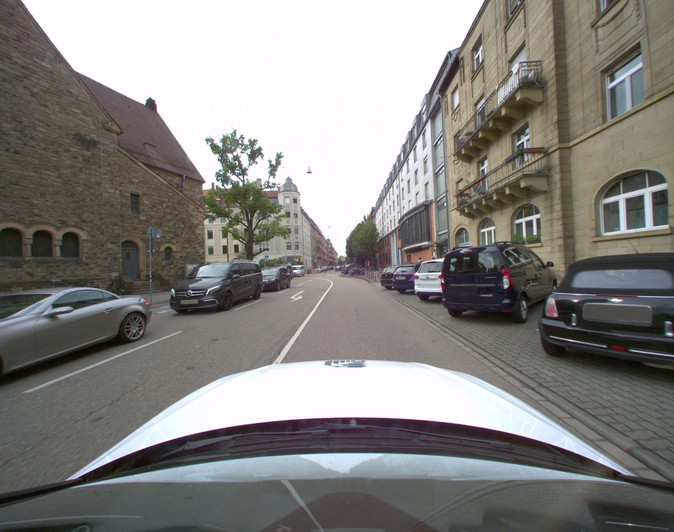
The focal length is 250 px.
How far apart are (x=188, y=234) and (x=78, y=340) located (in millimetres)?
19468

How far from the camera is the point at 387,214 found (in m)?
52.9

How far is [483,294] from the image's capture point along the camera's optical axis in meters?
5.61

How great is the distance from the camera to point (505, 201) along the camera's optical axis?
1267 centimetres

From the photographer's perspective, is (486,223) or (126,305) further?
(486,223)

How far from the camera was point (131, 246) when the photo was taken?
63.1 ft

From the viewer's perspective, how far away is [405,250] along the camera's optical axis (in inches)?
1464

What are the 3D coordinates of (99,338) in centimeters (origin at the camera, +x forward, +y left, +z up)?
(482, 464, -140)

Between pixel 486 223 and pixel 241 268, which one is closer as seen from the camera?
pixel 241 268

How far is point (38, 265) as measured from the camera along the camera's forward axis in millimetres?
13211

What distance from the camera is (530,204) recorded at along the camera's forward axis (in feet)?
38.6

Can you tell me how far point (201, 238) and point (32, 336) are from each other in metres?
20.7

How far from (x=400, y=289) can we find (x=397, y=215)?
31478 millimetres

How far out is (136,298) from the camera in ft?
19.1

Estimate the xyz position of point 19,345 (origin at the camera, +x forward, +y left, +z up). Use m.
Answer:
(3.63, 4.63, -1.14)

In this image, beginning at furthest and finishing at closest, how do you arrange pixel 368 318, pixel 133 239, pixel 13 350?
pixel 133 239
pixel 368 318
pixel 13 350

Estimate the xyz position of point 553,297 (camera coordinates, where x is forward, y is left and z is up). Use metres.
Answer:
(3.57, -2.99, -0.45)

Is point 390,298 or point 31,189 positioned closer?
point 390,298

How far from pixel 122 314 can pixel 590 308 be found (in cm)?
807

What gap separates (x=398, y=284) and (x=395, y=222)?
116ft

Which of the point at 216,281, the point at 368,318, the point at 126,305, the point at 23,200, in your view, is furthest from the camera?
the point at 23,200

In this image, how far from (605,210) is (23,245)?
2623 cm

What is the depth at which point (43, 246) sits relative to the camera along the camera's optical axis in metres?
13.7
